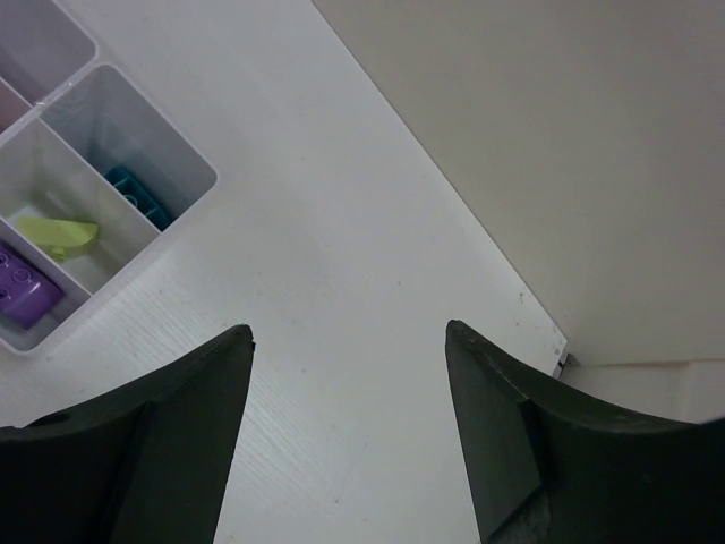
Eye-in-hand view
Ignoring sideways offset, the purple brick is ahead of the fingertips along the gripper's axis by 3.8 inches.
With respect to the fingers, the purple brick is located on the left.
